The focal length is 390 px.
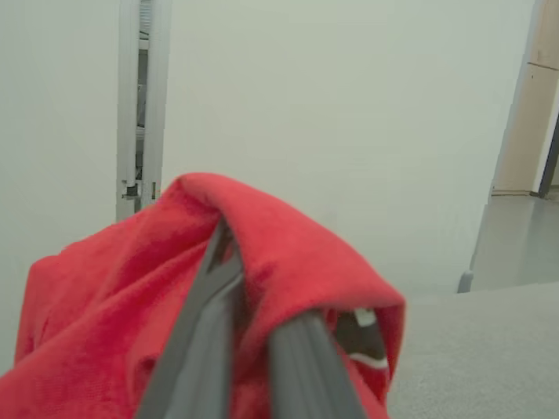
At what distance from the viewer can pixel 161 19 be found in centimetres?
61.8

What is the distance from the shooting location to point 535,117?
3.311m

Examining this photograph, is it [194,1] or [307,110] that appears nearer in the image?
[194,1]

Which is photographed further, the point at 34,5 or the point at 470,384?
the point at 34,5

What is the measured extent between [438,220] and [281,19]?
2.203 ft

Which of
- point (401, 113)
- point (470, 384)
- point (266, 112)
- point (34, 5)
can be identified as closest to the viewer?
point (470, 384)

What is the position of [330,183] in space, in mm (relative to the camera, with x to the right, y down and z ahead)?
(113, -59, 879)

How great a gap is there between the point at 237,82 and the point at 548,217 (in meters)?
3.068

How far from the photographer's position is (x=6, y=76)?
546 mm

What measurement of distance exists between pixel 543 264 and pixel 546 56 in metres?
2.043

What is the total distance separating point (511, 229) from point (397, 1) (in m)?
2.156

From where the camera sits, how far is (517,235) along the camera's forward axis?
2.447m

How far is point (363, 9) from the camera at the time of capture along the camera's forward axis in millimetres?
776

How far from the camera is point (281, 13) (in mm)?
705

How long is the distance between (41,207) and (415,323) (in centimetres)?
63.0

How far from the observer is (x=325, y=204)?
0.892 m

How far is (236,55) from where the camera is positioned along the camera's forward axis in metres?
0.694

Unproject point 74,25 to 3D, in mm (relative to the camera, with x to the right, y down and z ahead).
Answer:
(-330, -298, 567)

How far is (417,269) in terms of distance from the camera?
1096 millimetres

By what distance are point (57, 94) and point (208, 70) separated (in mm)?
263

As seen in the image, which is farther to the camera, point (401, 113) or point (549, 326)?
point (401, 113)

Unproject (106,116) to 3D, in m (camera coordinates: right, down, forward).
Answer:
(-0.302, -0.163, 0.634)

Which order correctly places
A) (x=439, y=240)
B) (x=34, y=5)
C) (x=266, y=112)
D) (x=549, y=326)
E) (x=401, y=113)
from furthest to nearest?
(x=439, y=240) > (x=401, y=113) > (x=266, y=112) > (x=549, y=326) > (x=34, y=5)
